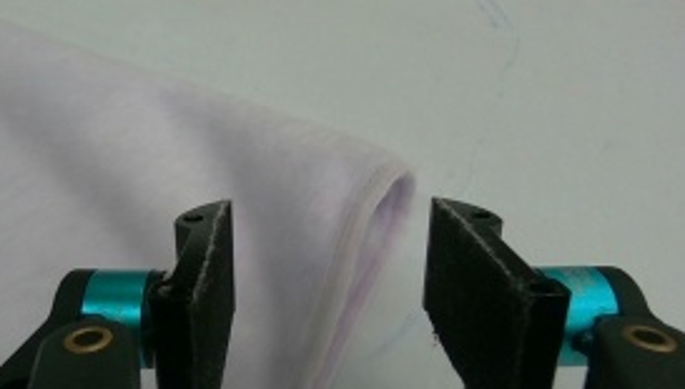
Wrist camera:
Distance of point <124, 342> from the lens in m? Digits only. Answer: 0.065
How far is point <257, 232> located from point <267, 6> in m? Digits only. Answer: 0.111
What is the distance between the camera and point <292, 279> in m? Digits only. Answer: 0.149
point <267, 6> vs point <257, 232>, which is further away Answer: point <267, 6>
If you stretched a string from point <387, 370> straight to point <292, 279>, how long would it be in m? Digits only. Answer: 0.035
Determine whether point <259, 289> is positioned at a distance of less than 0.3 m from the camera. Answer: yes
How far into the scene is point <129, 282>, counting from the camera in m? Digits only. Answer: 0.078
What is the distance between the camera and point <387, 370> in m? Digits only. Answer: 0.136
